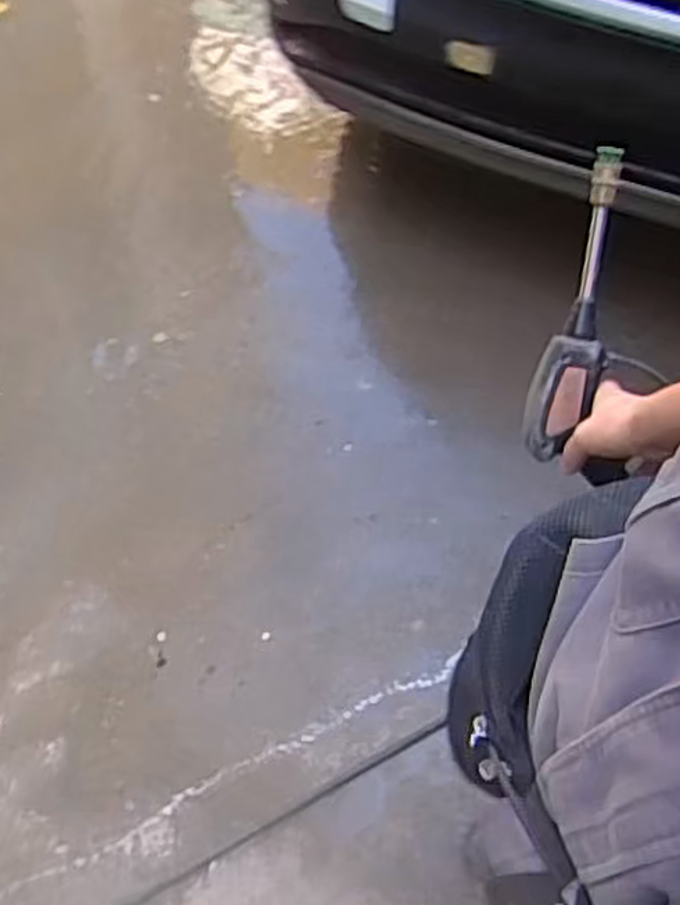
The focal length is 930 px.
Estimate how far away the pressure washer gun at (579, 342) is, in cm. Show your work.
Opposite edges: (622, 150), (534, 458)
True size ~ 28.8 cm
Size in the image = sqrt((622 - 534)**2 + (458 - 150)**2) = 320 px
Distance = focal length * true size / size in the image = 930 * 28.8 / 320 = 83.7 cm
